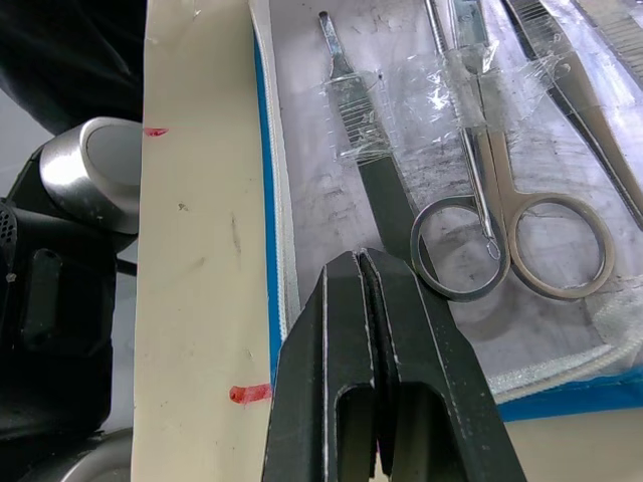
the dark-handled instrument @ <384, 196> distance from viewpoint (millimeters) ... 111
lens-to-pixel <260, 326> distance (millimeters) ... 101
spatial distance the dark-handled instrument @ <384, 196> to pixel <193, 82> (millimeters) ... 82
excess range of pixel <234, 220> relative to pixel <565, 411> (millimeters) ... 34
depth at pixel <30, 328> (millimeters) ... 204
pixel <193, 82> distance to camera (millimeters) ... 140
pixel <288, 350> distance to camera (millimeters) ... 68
